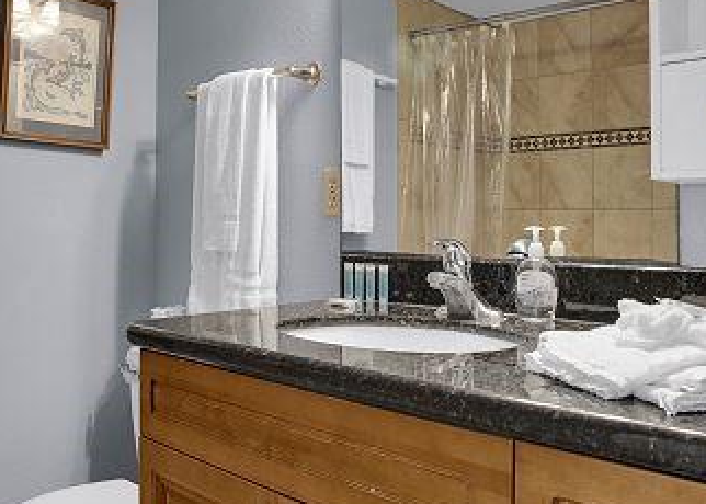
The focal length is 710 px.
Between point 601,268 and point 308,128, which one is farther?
point 308,128

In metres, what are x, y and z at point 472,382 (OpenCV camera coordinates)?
(0.15, 0.16, 0.87)

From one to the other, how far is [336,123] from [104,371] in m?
1.19

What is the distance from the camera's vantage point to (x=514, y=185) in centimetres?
150

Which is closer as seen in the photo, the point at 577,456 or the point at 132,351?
the point at 577,456

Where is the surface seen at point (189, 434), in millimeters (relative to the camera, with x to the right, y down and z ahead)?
(-292, 325, 1272)

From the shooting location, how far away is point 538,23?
146 centimetres

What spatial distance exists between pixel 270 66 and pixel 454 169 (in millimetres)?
736

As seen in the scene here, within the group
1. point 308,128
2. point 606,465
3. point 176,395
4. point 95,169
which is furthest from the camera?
point 95,169

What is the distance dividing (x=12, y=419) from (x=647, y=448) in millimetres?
2007

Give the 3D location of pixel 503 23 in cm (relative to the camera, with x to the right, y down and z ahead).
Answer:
(32, -50, 152)

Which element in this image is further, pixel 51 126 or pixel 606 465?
pixel 51 126

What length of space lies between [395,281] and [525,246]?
39 cm

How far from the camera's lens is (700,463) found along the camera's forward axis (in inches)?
26.0

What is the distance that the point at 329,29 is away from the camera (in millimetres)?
1914

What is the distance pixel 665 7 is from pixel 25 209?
185 cm

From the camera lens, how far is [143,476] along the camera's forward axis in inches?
54.8

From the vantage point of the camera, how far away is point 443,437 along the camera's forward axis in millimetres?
874

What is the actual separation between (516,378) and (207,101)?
1.47m

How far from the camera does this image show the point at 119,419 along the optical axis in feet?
8.01

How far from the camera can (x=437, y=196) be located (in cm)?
165

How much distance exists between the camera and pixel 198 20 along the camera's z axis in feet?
7.59

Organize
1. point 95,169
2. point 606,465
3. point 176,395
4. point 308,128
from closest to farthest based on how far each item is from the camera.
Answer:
point 606,465 < point 176,395 < point 308,128 < point 95,169
